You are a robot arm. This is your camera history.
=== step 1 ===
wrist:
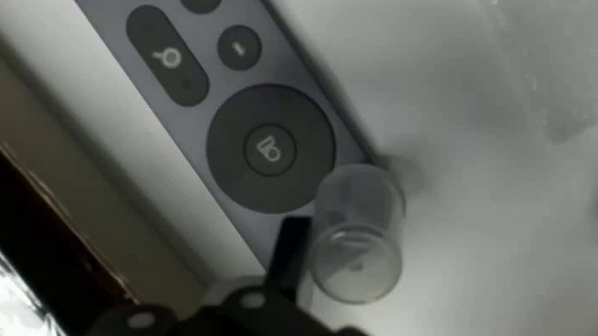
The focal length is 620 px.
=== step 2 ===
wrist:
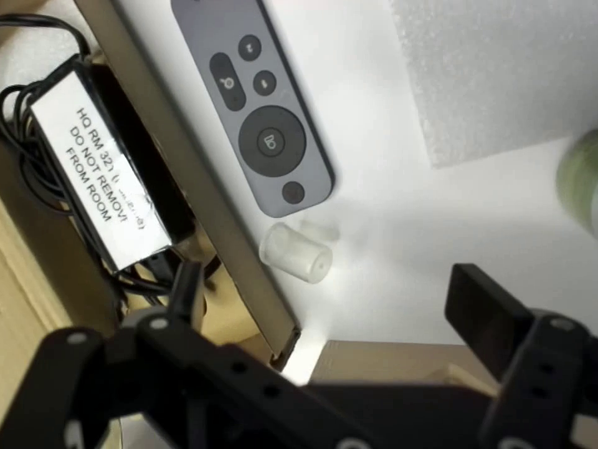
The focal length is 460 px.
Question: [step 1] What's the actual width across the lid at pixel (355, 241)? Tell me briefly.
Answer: 2.1 centimetres wide.

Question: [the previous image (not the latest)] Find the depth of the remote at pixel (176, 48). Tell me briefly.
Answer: It's about 18.1 centimetres away.

